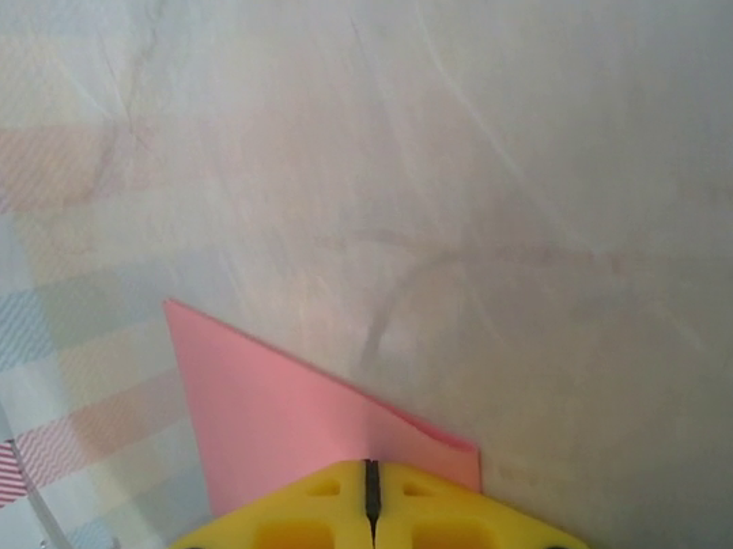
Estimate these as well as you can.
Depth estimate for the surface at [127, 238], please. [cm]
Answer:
About 14.6 cm.
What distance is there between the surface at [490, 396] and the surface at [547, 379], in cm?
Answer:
About 0.9 cm.
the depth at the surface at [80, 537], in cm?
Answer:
About 42.3 cm.
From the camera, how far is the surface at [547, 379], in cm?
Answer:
About 6.2 cm.
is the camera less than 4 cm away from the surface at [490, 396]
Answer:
No.
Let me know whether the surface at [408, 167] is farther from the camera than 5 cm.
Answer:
Yes.
